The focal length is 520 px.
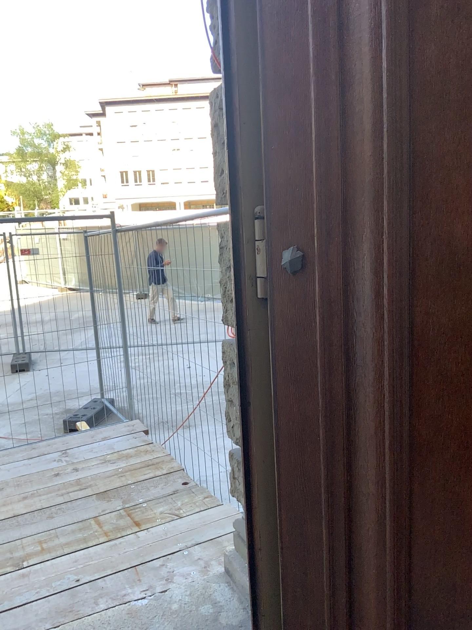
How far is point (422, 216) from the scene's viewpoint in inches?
40.4

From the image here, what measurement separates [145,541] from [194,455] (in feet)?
5.61

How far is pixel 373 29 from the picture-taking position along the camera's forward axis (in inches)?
40.3

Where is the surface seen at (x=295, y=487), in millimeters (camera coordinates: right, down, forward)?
(153, 455, 1333)

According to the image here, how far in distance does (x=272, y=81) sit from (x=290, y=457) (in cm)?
91

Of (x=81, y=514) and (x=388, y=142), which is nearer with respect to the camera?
(x=388, y=142)

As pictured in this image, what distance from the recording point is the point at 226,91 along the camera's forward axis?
52.2 inches

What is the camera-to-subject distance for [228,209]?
1.37 metres

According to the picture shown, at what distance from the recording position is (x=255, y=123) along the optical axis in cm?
127

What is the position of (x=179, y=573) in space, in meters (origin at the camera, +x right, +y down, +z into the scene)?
(-0.26, 1.23, 2.43)

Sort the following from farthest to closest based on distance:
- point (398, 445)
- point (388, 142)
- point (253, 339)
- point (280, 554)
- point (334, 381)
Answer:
point (280, 554), point (253, 339), point (334, 381), point (398, 445), point (388, 142)

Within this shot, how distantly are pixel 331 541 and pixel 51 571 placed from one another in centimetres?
180

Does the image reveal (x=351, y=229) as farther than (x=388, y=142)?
Yes

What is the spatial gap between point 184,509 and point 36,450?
1.55m

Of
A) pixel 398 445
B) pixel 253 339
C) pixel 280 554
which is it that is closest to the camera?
pixel 398 445

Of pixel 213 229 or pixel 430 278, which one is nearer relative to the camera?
pixel 430 278

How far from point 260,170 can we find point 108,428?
3.59 meters

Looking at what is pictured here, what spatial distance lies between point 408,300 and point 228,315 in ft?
1.65

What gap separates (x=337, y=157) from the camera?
3.70 ft

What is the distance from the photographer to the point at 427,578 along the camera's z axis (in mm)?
1131

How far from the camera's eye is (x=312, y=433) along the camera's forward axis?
4.15ft

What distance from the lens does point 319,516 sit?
1283 millimetres

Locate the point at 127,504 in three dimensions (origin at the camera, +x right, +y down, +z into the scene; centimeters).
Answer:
(-63, 116, 310)
